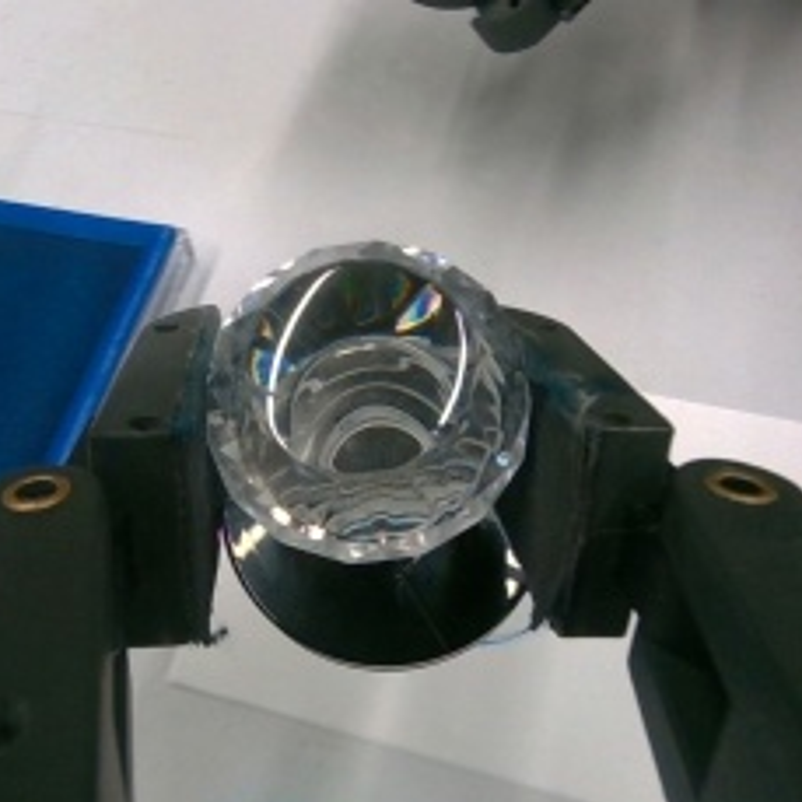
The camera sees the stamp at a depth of 4 in.
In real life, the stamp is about 2 in long.
